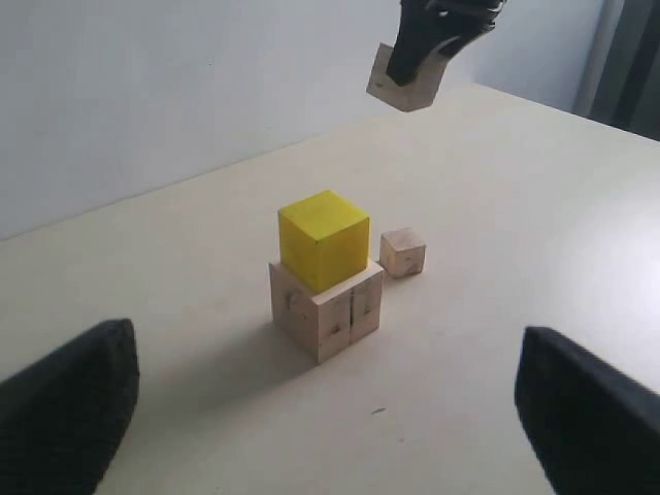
- fingers to the yellow cube @ (324, 231) forward along the gripper's axis: 12in
- fingertip distance (the small wood cube @ (326, 322)): 14in
